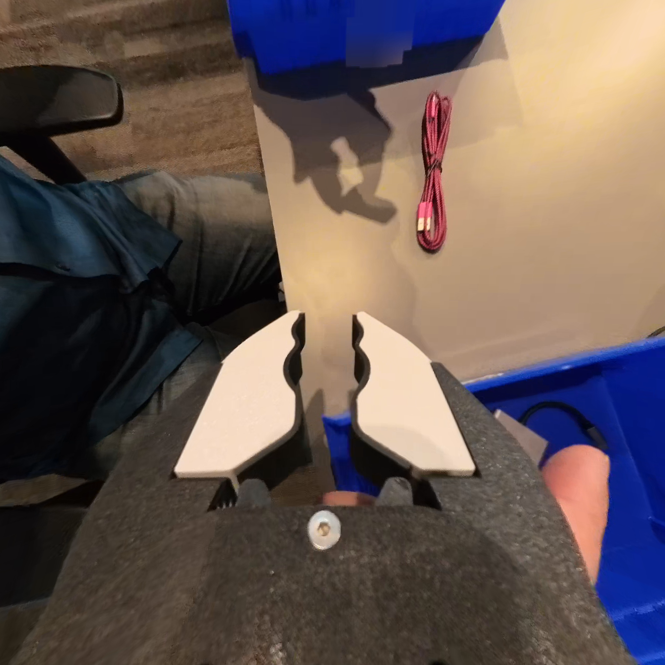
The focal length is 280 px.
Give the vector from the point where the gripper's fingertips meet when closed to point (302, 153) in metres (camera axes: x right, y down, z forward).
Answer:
(-0.032, -0.194, 0.170)

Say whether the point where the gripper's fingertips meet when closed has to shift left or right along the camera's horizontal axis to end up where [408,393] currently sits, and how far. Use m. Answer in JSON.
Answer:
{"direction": "right", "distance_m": 0.025}

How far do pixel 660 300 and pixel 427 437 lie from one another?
390 mm

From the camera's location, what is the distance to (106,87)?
35.3 cm

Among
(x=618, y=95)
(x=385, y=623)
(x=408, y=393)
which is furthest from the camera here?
(x=618, y=95)

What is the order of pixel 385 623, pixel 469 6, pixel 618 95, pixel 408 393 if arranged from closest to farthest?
1. pixel 385 623
2. pixel 408 393
3. pixel 469 6
4. pixel 618 95

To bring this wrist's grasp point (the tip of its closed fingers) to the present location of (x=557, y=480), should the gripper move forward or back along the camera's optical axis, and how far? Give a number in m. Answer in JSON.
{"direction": "back", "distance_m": 0.052}

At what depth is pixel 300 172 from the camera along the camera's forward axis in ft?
1.03

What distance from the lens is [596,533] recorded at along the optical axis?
79mm

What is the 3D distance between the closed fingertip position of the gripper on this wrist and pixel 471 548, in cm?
11.0

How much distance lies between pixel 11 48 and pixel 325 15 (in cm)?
194.9

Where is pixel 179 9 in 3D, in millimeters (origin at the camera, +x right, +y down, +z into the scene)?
(-670, -1413, 1219)

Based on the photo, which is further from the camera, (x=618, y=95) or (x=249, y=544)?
(x=618, y=95)

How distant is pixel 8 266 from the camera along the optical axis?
0.882ft

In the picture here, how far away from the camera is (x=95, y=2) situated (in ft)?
4.06

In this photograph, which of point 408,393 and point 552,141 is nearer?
point 408,393

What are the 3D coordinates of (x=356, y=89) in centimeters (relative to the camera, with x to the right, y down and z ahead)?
(2.8, -27.9, 32.0)

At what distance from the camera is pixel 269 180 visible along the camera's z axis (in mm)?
313

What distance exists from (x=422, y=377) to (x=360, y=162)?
303 mm

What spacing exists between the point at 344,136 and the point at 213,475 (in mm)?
361

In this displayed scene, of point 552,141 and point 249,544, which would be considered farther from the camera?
point 552,141

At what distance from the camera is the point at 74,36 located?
1227 mm

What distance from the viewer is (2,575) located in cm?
28.5

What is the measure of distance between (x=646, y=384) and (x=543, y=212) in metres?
0.19

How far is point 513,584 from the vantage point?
0.143 ft

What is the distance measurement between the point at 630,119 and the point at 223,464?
0.51 m

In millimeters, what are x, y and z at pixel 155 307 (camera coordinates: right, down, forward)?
(-268, -38, 423)
